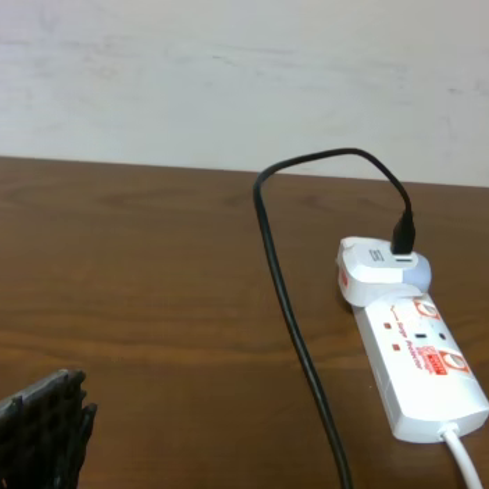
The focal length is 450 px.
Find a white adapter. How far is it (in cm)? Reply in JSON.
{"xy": [435, 402], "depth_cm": 28.2}
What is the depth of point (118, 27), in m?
0.511
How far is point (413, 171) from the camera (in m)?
0.647
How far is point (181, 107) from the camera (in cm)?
56.6
